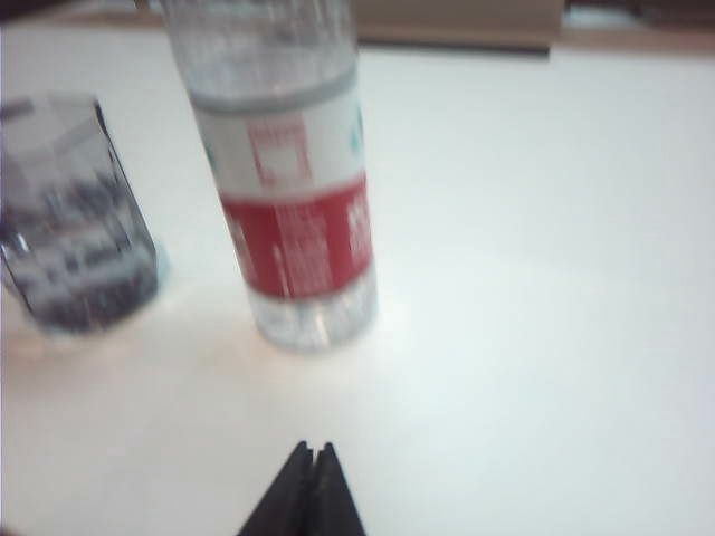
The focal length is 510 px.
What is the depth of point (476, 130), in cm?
40.7
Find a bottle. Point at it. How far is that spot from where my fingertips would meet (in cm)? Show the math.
Where the fingertips would meet: pixel (316, 464), depth ≈ 9.6 cm
Bottle: pixel (266, 66), depth ≈ 14.9 cm
Ahead = object depth − fingertip depth = 14.9 − 9.6 = 5.3 cm
Right of the fingertips ≈ -1.9 cm
Down from the fingertips ≈ -9.5 cm
Straight-line distance = √(ahead² + right² + down²) = √(5.3² + (-1.9)² + (-9.5)²) = 11.0 cm
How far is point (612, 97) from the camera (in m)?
0.431
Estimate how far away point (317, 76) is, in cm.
15.5
